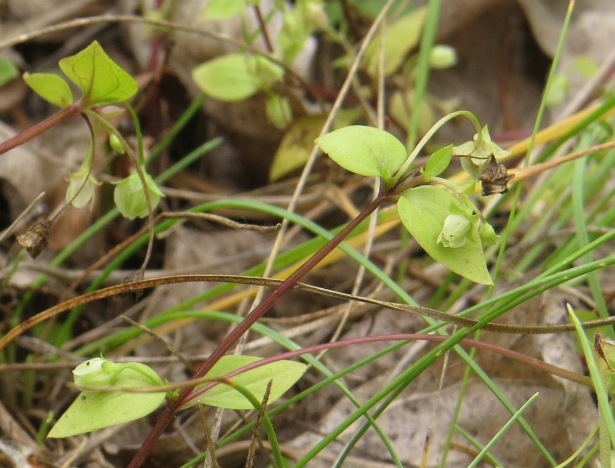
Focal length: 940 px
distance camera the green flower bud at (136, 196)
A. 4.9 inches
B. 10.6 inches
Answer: A
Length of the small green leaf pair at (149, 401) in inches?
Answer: 1.2 inches
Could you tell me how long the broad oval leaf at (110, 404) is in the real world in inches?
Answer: 0.6 inches
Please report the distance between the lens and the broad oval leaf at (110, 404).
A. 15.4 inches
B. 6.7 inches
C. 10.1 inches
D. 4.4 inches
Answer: D
